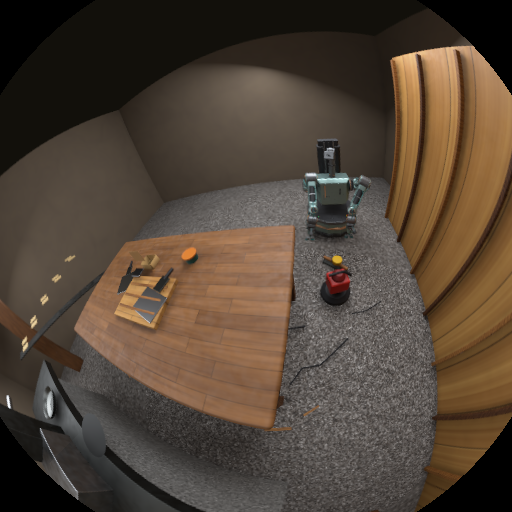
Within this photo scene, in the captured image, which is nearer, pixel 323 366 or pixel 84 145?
pixel 323 366

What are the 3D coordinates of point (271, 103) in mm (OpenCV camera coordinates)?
(237, -2334, 2097)

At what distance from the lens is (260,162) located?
2920 mm

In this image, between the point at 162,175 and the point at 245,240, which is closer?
the point at 245,240

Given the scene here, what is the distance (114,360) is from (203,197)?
329.9 cm

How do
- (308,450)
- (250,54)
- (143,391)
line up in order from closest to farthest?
1. (308,450)
2. (143,391)
3. (250,54)

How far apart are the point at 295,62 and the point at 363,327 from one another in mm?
3354

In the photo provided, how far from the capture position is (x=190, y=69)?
1684 millimetres

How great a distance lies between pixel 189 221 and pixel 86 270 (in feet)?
6.66

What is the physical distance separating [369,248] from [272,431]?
183.3cm

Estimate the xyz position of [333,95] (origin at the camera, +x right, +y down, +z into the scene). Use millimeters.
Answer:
(1153, -2388, 1785)

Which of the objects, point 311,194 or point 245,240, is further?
point 311,194

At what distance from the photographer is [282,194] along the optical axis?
2747mm

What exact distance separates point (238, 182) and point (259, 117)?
52.06 inches

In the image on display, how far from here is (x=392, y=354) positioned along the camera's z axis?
3.045 feet

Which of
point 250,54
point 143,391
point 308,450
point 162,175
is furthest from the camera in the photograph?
point 162,175

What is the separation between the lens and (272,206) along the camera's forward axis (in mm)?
2560

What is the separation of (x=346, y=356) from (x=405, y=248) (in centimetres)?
128.0

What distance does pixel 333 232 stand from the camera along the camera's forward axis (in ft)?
5.77

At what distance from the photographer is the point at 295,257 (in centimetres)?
180.5

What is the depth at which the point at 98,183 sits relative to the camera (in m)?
2.19

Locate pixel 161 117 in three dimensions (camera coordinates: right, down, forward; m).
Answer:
(-1.756, -2.574, 2.371)

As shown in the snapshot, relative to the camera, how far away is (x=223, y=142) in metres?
2.72
